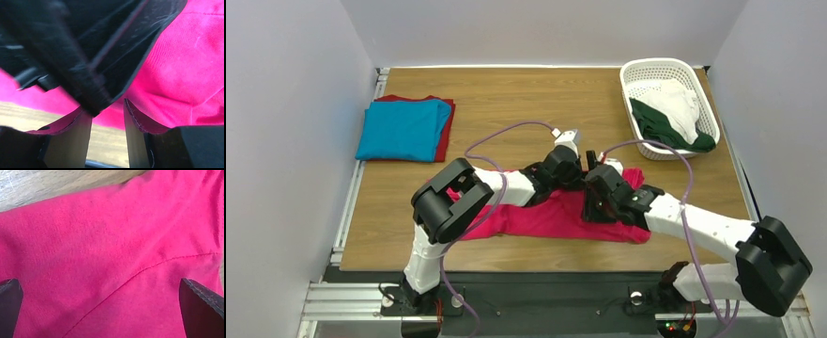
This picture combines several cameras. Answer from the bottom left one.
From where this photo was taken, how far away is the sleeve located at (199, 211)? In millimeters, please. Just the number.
234
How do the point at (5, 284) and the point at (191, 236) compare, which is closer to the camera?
point at (5, 284)
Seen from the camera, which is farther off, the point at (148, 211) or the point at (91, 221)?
point at (148, 211)
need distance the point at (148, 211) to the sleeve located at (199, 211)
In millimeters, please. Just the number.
56
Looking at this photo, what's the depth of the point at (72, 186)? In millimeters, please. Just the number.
175
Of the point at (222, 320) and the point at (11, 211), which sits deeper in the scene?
point at (11, 211)
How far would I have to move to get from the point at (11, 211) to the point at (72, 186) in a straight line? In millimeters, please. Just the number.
44
